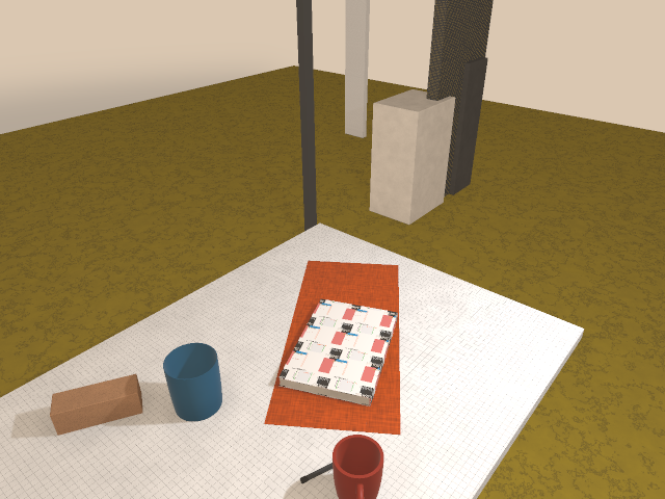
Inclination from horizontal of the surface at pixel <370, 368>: 0 degrees
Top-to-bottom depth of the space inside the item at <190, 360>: 93 mm
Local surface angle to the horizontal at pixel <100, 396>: 1 degree
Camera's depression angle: 31 degrees
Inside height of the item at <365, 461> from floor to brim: 69 mm
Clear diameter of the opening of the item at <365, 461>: 61 mm
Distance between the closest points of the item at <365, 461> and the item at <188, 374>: 234 mm
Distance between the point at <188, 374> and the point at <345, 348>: 287 mm
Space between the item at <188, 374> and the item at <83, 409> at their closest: 49 mm
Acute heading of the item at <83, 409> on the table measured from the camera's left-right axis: 20 degrees
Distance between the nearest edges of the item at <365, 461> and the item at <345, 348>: 125 mm
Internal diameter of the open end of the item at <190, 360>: 84 mm
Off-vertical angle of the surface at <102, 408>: 1 degree
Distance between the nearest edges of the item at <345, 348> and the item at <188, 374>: 98 mm
